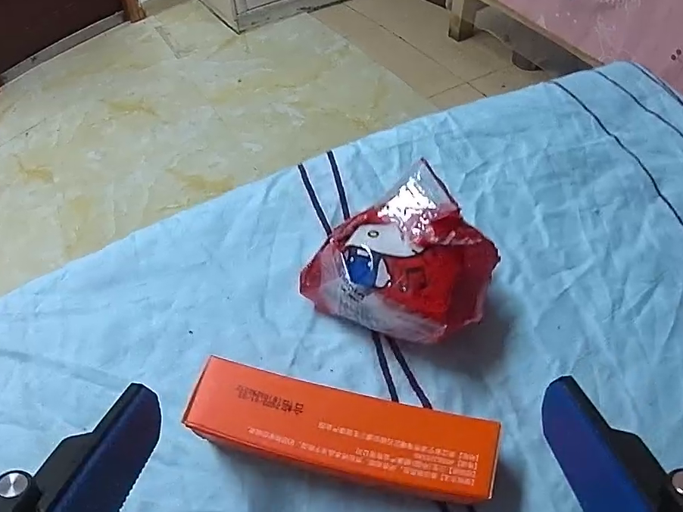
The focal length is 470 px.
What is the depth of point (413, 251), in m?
0.146
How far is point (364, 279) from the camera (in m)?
0.147
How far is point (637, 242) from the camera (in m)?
0.182
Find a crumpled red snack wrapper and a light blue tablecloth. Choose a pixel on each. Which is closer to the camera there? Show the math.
Crumpled red snack wrapper: at (401, 279), depth ~ 14.3 cm
Light blue tablecloth: at (609, 211), depth ~ 19.2 cm
Depths: 14.3 < 19.2
Closer: crumpled red snack wrapper
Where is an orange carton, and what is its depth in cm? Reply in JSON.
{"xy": [344, 437], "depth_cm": 12.1}
